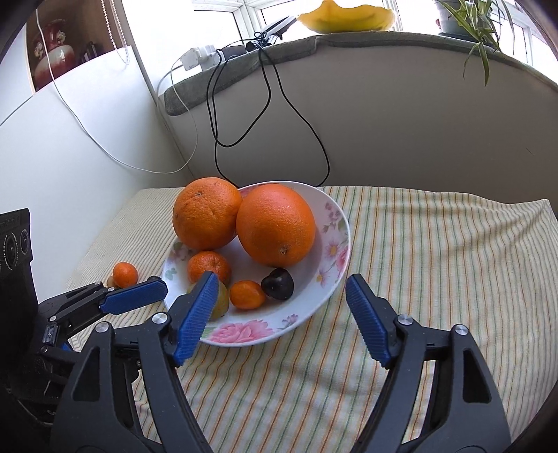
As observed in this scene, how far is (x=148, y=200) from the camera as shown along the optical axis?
15.62 inches

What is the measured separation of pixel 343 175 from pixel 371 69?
0.235 metres

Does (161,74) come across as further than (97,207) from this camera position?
Yes

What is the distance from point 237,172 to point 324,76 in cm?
32.8

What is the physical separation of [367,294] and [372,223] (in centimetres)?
13.1

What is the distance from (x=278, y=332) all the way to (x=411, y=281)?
0.114 meters

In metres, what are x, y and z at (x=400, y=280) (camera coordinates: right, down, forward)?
(0.098, 0.049, 0.152)

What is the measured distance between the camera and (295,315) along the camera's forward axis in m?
0.130

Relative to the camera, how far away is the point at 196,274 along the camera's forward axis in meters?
0.167

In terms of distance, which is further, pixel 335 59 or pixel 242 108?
pixel 242 108

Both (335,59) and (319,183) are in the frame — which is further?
(319,183)

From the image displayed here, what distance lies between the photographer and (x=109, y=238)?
13.47 inches

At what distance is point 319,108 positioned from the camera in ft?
1.179

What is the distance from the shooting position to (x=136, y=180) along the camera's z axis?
463 mm

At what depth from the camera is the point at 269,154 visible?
47.2 cm

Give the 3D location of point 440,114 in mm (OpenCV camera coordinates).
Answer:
(284, -191, 266)

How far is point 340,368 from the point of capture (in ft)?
0.384

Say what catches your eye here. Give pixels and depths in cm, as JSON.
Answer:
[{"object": "plate", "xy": [243, 330], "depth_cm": 13.5}, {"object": "striped cloth", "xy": [435, 251], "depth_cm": 15.5}, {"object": "yellow-green fruit", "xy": [223, 303], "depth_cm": 14.4}]
